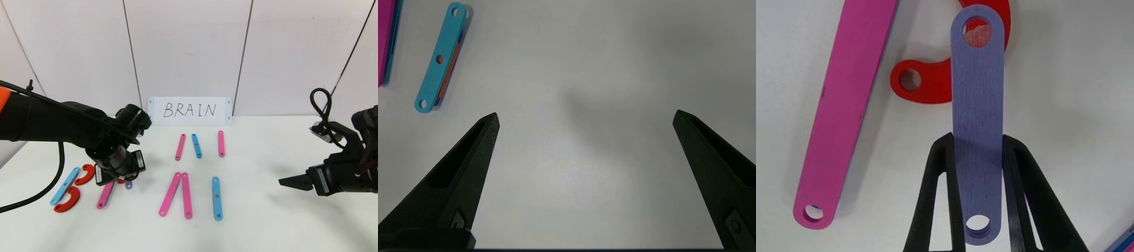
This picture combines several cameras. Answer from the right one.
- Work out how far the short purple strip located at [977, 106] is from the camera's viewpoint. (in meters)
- Around 0.118 m
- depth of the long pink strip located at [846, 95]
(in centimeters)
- Around 14.6 cm
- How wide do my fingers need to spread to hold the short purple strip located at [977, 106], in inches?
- Around 0.7 in
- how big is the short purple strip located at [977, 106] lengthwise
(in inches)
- Around 3.5 in
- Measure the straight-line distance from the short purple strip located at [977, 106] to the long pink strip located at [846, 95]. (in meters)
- Around 0.063 m
